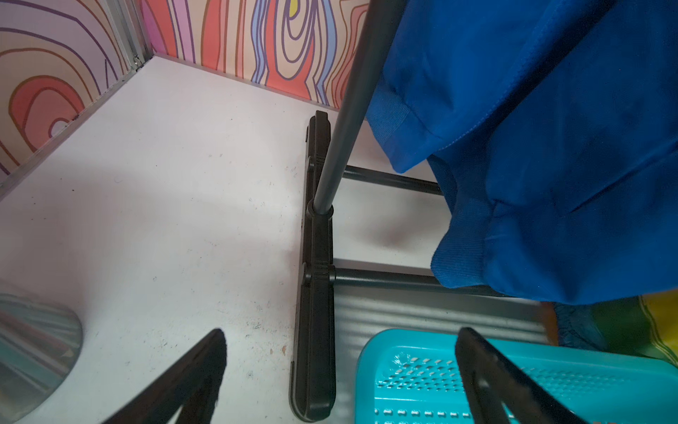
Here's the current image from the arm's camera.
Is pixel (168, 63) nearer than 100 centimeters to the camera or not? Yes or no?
Yes.
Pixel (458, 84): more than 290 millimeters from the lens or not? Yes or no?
No.
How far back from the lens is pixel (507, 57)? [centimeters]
13.1 centimeters.
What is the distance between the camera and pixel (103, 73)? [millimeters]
390 millimeters.
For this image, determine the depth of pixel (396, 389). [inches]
9.2 inches.
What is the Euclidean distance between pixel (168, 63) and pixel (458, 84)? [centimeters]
50.0 centimeters.
